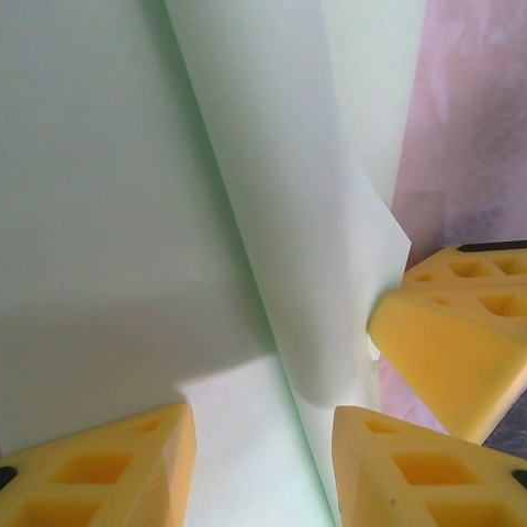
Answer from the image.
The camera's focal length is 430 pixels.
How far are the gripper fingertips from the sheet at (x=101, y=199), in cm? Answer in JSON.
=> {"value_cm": 6}
